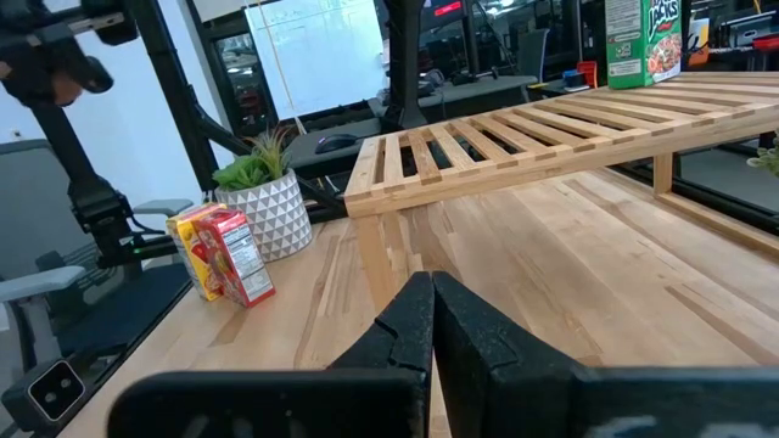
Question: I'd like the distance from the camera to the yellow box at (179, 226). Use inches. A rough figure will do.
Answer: Estimated at 20 in.

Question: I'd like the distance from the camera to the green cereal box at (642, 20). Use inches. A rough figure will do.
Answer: Estimated at 15 in.

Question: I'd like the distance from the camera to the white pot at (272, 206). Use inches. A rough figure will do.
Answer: Estimated at 24 in.

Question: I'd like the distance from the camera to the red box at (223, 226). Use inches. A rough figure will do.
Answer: Estimated at 19 in.

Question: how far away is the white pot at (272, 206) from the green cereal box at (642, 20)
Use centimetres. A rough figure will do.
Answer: Somewhere around 52 cm.

